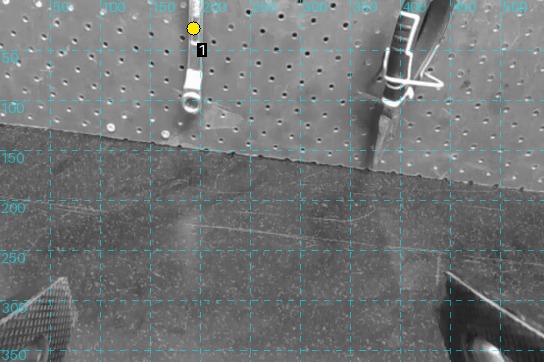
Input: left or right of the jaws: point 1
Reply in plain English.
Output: I'm going with left.
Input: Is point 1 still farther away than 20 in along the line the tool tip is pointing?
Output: No
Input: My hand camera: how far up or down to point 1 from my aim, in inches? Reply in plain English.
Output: You need 1.3 in up.
